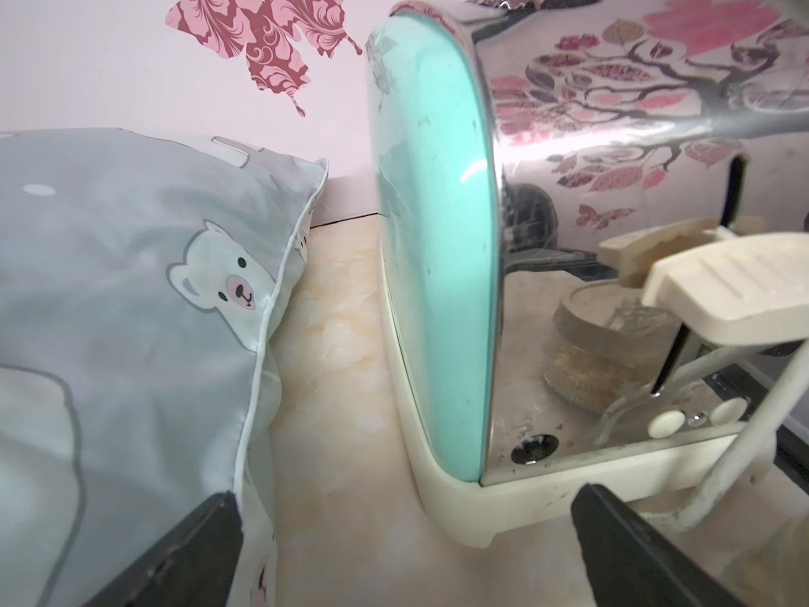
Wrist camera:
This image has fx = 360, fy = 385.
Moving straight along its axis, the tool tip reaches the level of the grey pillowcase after 3.2 in.
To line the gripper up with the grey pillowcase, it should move 5.1 in to the left and 1.7 in up.
